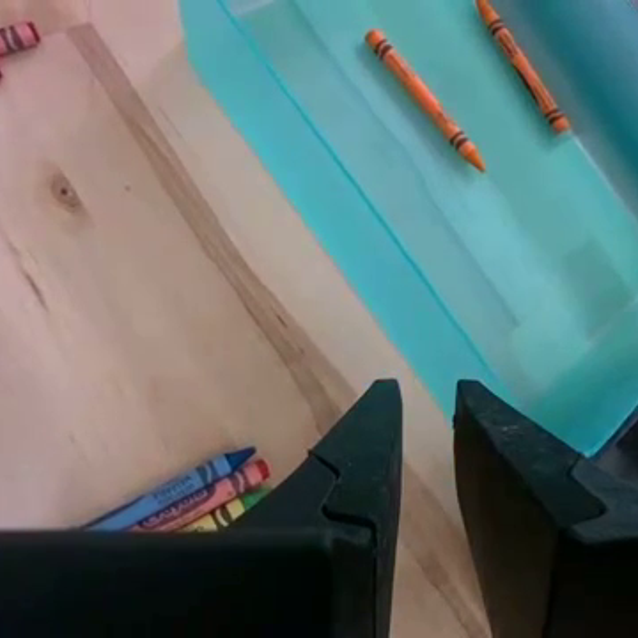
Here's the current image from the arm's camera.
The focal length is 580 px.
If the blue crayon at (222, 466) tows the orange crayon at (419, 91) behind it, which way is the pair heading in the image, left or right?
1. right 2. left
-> 2
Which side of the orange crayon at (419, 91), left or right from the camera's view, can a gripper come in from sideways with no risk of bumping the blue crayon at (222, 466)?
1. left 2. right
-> 2
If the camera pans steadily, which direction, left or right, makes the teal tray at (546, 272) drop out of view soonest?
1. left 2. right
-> 1
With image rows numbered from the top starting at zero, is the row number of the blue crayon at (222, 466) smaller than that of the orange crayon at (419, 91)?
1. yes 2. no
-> 2
